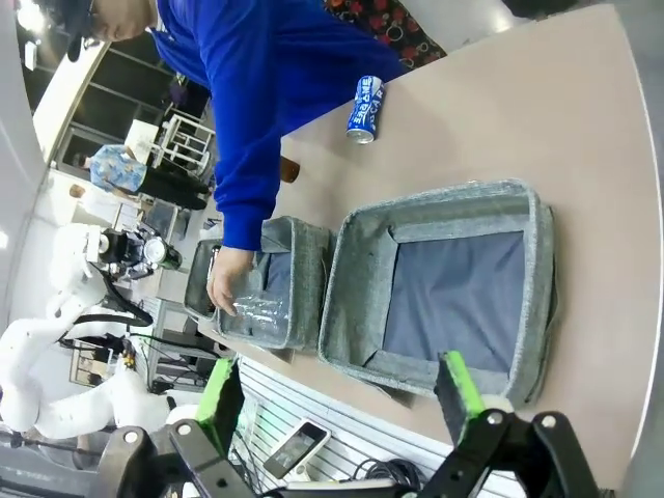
At what distance from the camera does the point at (x=556, y=175) appear (centimeters)? Roughly is fine. Write numbers in words.

thirty-seven centimetres

Does the point at (x=578, y=266) or the point at (x=72, y=188) sit farther from the camera?

the point at (x=72, y=188)

Depth to the point at (x=532, y=156), please. Report lengths in centimeters. Roughly is fine. Write numbers in words.

forty-one centimetres

From the point at (x=551, y=386), how far is the point at (x=556, y=175) (centimeters)? Roughly is fine. Write numbers in words.

twenty-four centimetres

For my depth test, please say which of the point at (x=48, y=50) and the point at (x=551, y=386) is the farther object.

the point at (x=48, y=50)

At what distance from the camera does the point at (x=479, y=119) appear (centimeters)? Roughly is fine. Write numbers in words.

forty-nine centimetres

